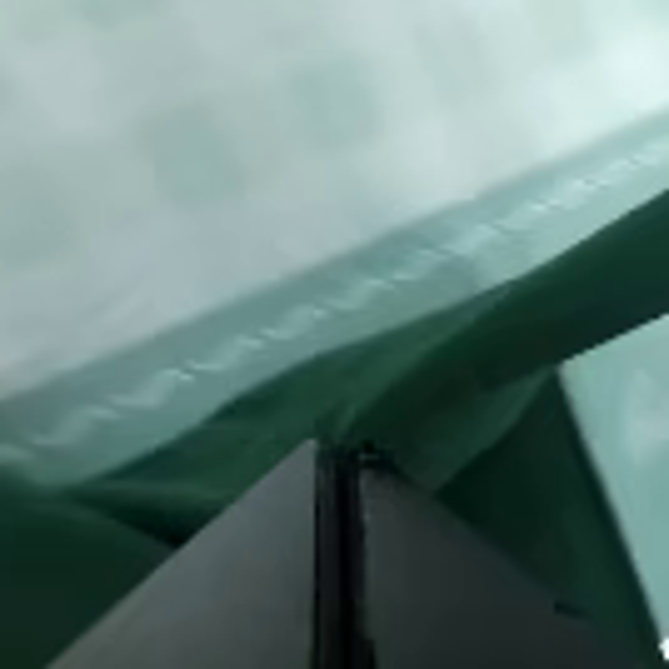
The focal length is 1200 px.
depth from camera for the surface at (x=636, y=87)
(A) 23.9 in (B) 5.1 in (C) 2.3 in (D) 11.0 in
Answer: (A)
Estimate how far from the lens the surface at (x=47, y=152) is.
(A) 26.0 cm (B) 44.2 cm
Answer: (B)
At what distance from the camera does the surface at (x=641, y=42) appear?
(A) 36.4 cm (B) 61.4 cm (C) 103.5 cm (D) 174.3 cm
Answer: (B)
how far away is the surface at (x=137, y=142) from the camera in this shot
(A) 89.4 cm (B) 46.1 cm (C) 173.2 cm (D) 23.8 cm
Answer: (B)
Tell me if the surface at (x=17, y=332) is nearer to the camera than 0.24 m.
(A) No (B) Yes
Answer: (A)
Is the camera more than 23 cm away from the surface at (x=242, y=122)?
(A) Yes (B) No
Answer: (A)
